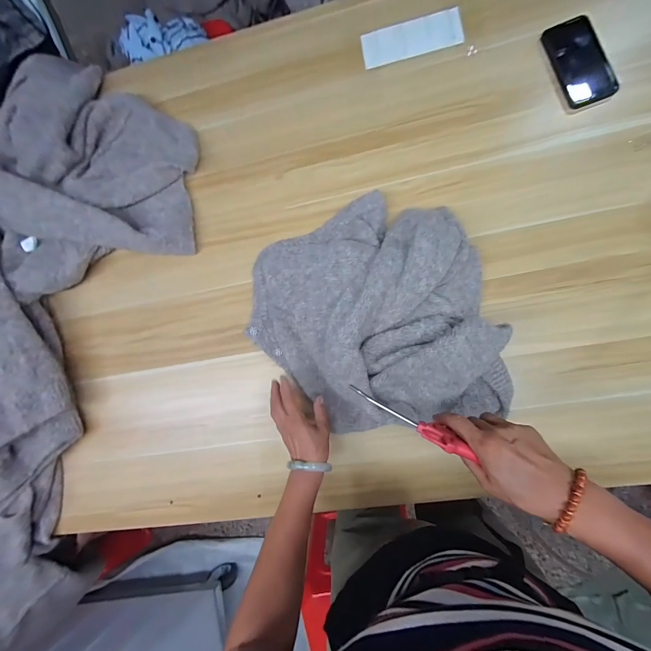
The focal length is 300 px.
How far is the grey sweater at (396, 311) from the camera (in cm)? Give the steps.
Opposite edges: (246, 331), (512, 331)
Real size: about 43.8 cm
Size in pixels = 512 - 246 = 266 px
Depth = focal length * real size / size in pixels = 300 * 43.8 / 266 = 49.4 cm
